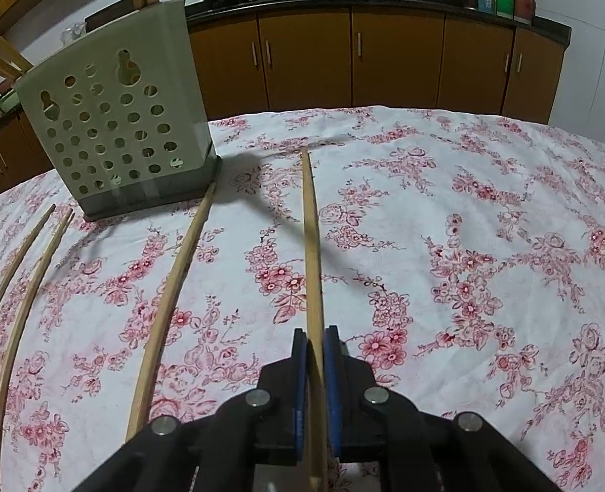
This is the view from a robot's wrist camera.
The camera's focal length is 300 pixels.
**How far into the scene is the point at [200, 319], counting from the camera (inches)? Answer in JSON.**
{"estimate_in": 5.7}

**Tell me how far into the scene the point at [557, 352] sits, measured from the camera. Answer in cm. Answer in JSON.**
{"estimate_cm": 10.5}

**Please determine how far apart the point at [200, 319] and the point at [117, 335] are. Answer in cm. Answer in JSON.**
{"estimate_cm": 5.2}

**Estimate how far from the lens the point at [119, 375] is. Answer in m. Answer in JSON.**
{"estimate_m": 0.123}

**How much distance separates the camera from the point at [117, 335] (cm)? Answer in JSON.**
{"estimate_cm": 14.0}

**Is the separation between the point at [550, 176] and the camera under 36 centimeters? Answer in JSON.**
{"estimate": true}

